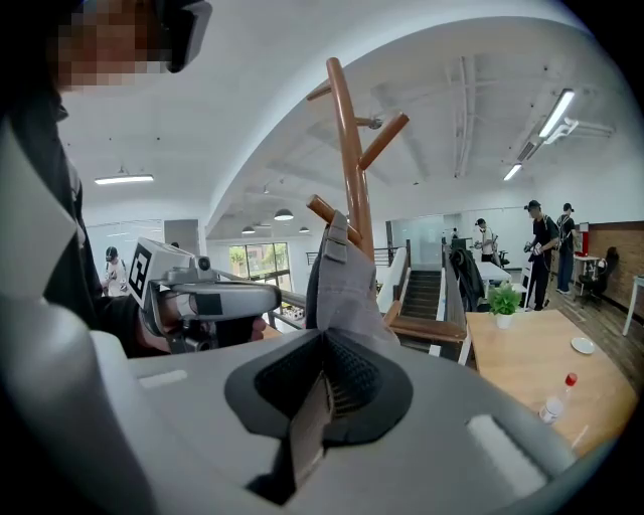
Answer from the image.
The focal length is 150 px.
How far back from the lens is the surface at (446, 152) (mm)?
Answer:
About 2118 mm.
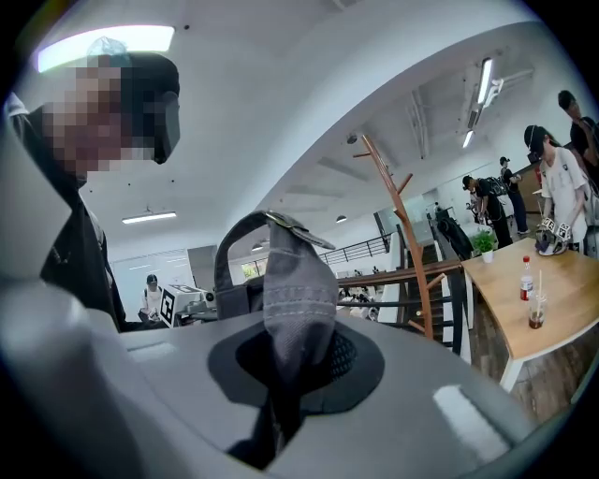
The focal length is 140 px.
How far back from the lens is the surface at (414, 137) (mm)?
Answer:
About 2176 mm.
